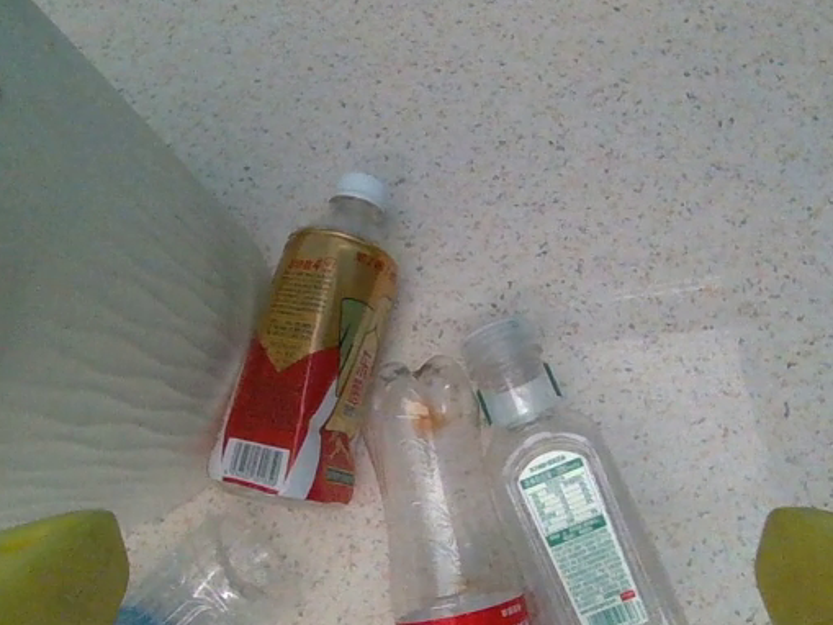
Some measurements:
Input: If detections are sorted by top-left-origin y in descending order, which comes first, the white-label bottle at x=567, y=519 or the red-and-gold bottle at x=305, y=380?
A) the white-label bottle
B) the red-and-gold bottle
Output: A)
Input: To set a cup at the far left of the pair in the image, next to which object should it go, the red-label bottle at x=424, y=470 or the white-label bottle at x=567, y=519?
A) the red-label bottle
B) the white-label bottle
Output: A)
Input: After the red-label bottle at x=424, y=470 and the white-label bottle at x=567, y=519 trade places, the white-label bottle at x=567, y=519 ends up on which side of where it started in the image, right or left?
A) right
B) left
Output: B)
